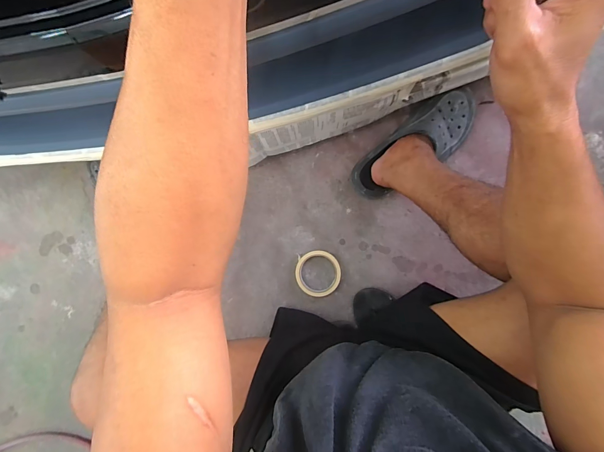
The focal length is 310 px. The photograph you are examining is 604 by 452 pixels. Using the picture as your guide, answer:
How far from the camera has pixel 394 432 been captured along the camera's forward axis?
27.1 centimetres

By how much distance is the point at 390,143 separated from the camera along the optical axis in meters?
0.623

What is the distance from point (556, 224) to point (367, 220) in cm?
42.3

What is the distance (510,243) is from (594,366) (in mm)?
122

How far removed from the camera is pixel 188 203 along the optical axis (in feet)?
0.604

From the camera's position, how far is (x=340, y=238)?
69.1cm

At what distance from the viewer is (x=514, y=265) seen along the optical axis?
0.334 m

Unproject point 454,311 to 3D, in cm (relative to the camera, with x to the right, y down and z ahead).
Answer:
(22.8, 12.9, 47.2)

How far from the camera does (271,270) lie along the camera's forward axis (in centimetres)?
70.3

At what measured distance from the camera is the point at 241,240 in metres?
0.717

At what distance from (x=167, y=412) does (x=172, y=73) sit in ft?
0.591

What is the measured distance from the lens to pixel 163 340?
0.199 metres

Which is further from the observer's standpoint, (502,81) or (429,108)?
(429,108)

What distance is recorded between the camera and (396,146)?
0.610 metres

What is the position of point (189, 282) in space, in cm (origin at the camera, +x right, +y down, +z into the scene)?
(-7.9, 3.9, 22.0)

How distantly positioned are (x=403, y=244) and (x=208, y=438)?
0.573 metres

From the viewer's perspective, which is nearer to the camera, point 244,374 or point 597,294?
point 597,294

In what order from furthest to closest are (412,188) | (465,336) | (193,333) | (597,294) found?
(412,188) → (465,336) → (597,294) → (193,333)

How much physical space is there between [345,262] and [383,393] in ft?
1.183

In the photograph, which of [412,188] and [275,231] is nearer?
[412,188]

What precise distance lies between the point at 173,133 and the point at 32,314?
0.855 metres

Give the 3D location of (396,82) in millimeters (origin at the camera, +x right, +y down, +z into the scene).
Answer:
(150, -228, 500)

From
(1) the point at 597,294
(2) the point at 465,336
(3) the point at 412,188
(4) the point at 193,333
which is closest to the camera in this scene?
(4) the point at 193,333
